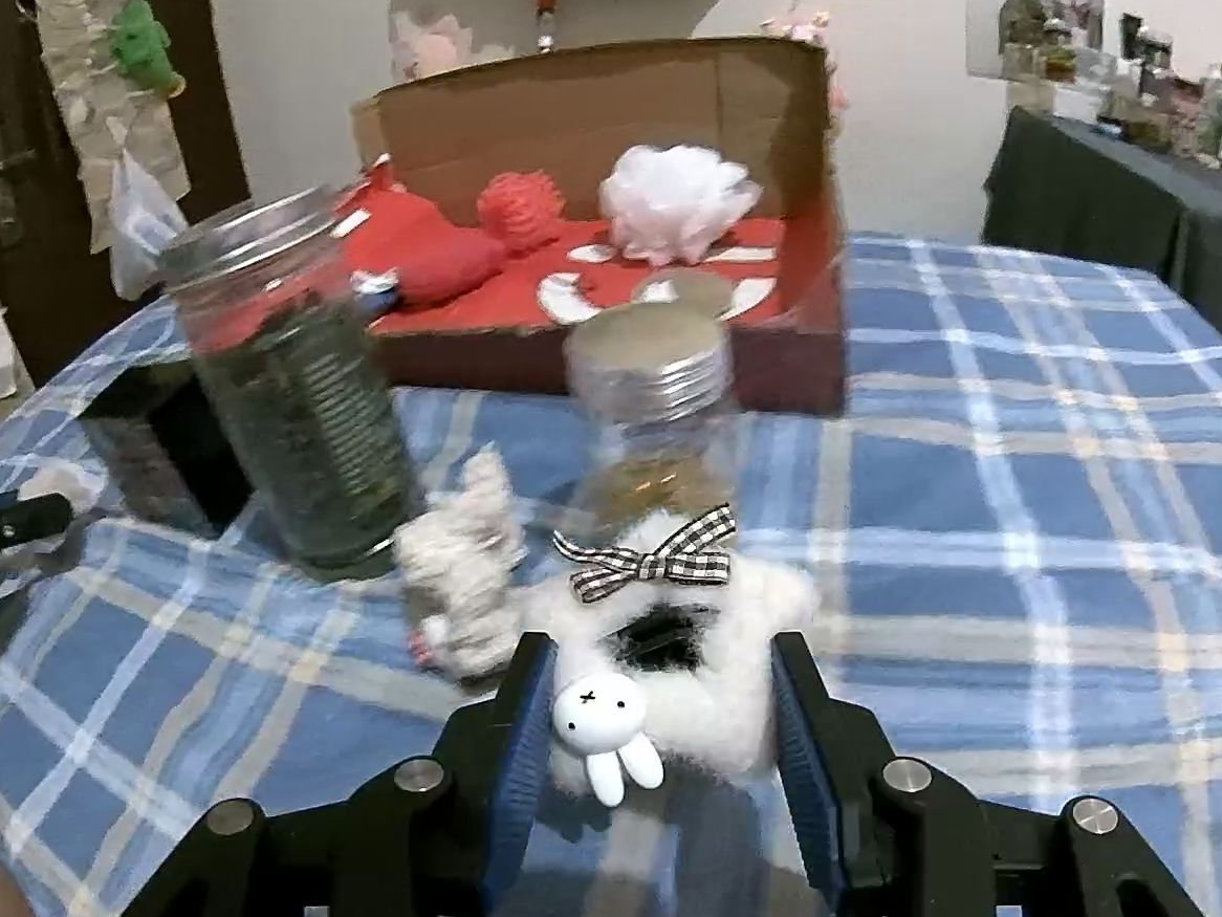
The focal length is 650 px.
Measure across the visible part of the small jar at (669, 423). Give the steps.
Actual size: about 3.8 cm
Edge pixels: (594, 423), (736, 423)
Size in pixels = 736 - 594 = 142 px
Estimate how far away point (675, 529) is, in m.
0.14
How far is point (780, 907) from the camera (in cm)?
11.9
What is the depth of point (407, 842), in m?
0.06
